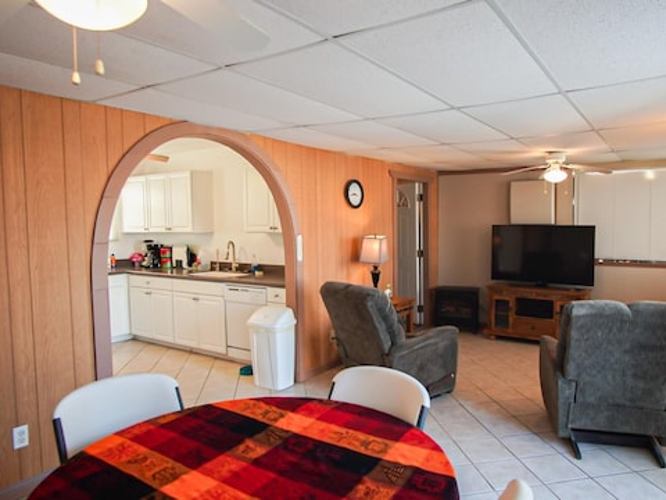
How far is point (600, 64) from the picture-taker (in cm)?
206

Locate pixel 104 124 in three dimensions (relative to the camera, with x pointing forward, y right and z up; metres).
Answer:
(3.01, -1.39, 0.77)

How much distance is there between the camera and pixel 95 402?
1.98 m

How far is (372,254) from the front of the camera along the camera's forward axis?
197 inches

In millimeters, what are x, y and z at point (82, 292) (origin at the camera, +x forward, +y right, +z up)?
(2964, -1499, -255)

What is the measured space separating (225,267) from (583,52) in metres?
4.89

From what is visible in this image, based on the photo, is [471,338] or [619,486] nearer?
[619,486]

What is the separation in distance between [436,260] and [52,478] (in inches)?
227

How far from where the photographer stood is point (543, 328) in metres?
5.51

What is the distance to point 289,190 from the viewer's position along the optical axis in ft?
14.2

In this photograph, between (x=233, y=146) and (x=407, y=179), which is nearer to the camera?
(x=233, y=146)

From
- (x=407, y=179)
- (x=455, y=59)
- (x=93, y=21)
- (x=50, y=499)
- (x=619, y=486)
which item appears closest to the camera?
(x=93, y=21)

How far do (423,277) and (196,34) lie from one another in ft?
17.2

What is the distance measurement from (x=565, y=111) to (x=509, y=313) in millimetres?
3355

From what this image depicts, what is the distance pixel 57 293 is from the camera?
2.86m

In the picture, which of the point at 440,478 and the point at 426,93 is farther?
the point at 426,93

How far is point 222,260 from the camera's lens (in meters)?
6.08

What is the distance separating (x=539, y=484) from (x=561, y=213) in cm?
410

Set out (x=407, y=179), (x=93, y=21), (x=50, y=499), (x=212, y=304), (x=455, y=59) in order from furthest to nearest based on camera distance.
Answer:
(x=407, y=179), (x=212, y=304), (x=455, y=59), (x=50, y=499), (x=93, y=21)

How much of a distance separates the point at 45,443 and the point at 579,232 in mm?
5522

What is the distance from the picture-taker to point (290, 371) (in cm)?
431

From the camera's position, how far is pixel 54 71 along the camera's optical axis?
2.33 m

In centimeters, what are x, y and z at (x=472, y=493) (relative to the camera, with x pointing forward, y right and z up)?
(254, 77, -135)
